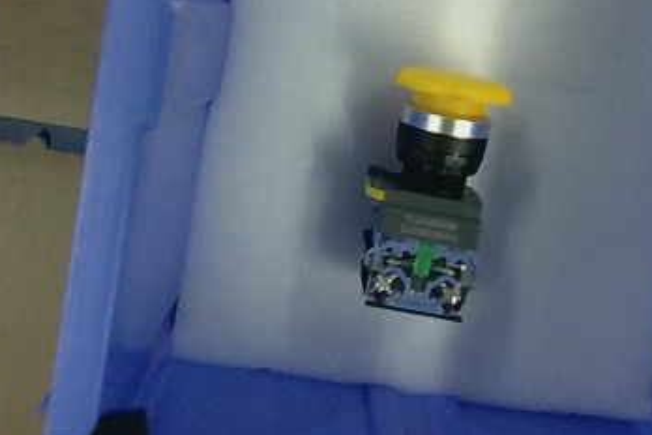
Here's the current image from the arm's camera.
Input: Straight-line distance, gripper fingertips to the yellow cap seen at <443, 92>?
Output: ~5.1 inches
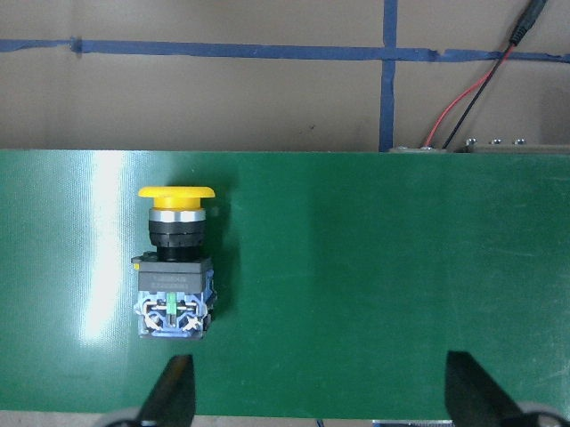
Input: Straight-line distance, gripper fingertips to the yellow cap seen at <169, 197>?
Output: ~4.5 inches
